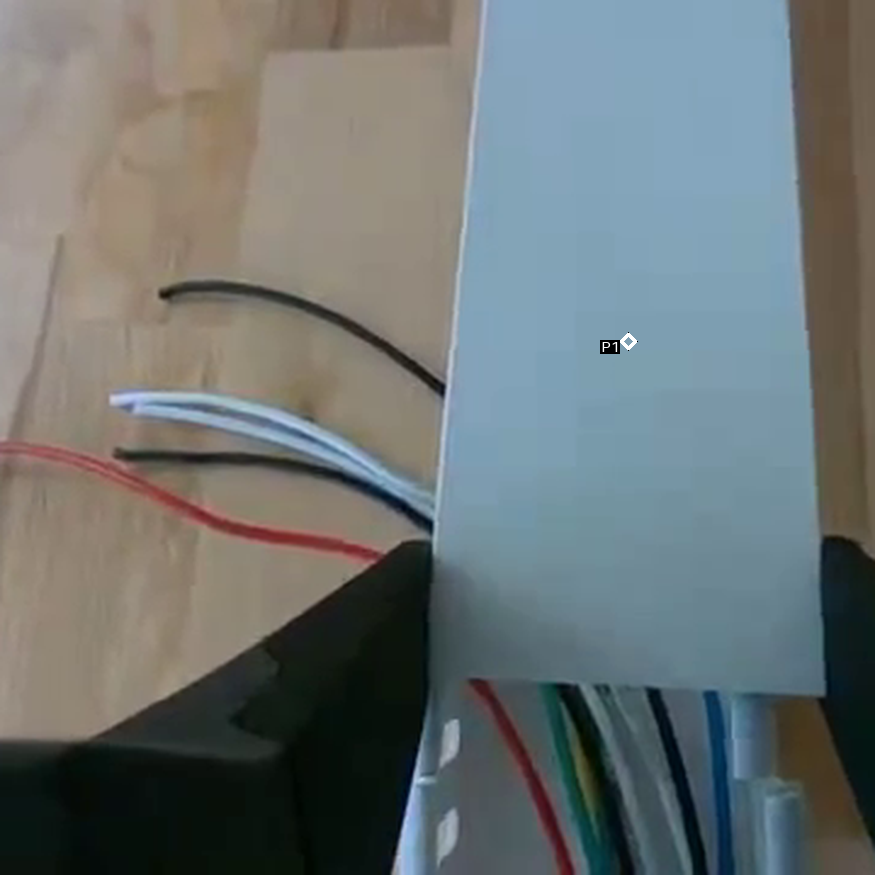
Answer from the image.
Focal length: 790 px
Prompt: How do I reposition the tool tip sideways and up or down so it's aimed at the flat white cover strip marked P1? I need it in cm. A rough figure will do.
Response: 0 right; 3 up

